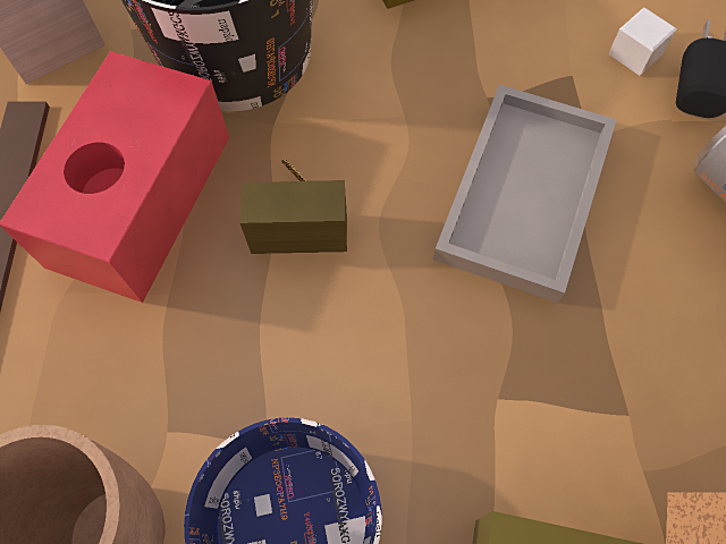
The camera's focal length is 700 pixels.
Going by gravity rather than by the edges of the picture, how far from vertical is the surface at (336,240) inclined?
0°
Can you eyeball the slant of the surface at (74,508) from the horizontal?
77°
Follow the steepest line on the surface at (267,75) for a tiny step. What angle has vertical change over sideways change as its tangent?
84°
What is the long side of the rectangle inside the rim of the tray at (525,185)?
104 mm
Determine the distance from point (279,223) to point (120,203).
77 mm
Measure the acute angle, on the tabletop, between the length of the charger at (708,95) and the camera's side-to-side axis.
73°
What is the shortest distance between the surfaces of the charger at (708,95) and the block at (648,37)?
11 mm
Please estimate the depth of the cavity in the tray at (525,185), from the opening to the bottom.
9 mm
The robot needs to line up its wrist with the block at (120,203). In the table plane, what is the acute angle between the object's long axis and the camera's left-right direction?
70°
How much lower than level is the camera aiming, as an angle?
66°
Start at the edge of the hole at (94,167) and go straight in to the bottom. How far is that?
24 mm
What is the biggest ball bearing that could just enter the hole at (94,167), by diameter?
30 mm
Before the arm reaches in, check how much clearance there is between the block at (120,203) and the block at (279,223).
34 mm
